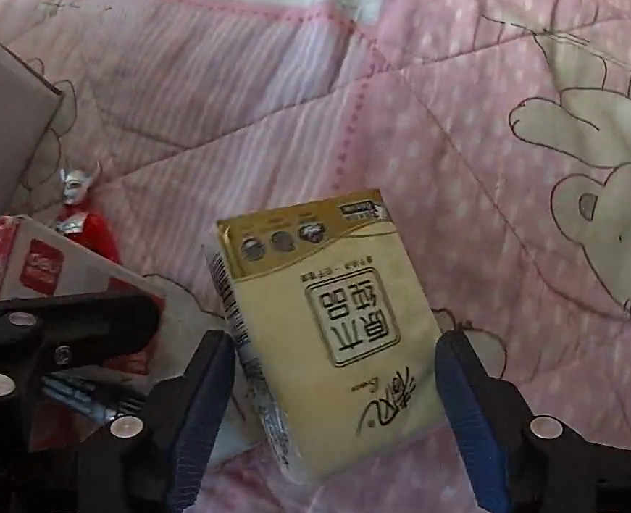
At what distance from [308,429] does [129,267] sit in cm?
9.3

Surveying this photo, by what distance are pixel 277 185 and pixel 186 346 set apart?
0.217ft

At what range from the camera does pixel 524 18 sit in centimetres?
15.5

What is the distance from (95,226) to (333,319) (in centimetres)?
10.2

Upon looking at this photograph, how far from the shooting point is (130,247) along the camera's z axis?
162 millimetres

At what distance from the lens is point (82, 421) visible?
152 millimetres

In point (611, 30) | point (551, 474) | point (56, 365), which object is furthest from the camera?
point (611, 30)

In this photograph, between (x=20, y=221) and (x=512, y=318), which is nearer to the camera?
(x=20, y=221)

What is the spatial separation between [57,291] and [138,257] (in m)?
0.06

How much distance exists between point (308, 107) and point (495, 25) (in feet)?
0.28

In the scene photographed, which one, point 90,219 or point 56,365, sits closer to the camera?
point 56,365

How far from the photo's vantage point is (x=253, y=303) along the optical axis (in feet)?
0.39

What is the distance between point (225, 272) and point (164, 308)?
0.159 feet

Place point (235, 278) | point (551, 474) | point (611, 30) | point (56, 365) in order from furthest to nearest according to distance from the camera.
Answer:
1. point (611, 30)
2. point (235, 278)
3. point (56, 365)
4. point (551, 474)

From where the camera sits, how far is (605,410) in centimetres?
12.4

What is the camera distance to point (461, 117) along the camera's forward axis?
152mm

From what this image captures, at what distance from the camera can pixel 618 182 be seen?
0.451 feet

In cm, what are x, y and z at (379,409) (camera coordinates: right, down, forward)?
(1.7, 4.2, 11.6)

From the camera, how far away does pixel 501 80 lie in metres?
0.15

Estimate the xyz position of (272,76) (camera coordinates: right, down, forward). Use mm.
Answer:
(-17, -71, 166)

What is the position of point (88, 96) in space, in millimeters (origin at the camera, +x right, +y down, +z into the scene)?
(-107, -73, 181)

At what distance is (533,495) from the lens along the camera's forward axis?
0.204 ft

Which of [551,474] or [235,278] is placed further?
[235,278]
